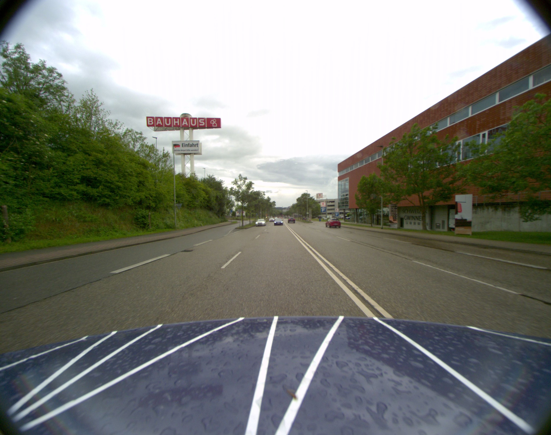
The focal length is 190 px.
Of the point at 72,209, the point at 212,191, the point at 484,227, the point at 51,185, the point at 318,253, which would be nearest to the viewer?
the point at 318,253

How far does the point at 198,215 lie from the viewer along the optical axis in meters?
35.5

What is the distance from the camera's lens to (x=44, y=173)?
11.0 meters

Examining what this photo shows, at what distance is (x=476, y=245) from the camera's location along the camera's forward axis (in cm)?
1075

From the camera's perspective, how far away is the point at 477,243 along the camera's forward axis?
442 inches

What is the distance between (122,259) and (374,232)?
70.0ft

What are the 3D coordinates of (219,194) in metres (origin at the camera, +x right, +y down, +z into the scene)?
(-13.75, -6.18, 46.84)

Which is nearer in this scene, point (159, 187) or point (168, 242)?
point (168, 242)

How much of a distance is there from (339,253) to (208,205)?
40.6m

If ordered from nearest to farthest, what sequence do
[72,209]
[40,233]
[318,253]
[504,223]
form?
[318,253] → [40,233] → [72,209] → [504,223]

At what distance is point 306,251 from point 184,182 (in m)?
29.7

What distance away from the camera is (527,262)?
7050 millimetres

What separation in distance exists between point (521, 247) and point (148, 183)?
27355 mm

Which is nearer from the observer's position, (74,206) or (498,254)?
(498,254)

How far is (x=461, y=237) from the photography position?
14067 mm

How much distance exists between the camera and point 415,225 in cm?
3266

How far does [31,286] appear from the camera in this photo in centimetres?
515

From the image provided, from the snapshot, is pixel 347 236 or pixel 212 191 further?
pixel 212 191

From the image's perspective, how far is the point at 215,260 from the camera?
26.3 ft

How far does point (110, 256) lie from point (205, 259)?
4719 mm

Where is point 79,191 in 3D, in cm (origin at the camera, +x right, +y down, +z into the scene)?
(-1363, -192, 1338)

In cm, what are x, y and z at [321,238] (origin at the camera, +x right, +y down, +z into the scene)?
(340, 142, 1456)

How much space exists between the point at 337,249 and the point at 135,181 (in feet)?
64.9
